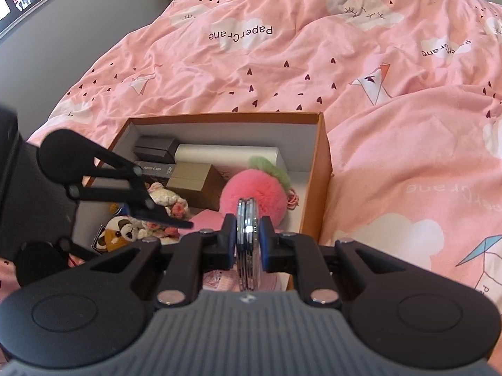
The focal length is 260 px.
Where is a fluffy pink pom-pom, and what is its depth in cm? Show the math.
Pixel: (253, 183)
Edge pixels: (224, 187), (287, 203)
Size in the image = √((287 − 224)² + (203 − 187)²) = 65 px
True size ≈ 7.5 cm
Depth = focal length × true size ÷ size in the image = 260 × 7.5 ÷ 65 = 30.0 cm
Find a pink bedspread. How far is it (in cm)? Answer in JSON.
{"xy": [418, 73], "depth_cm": 40.3}
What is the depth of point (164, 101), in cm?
50.9
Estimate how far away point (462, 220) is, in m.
0.180
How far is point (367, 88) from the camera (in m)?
0.411
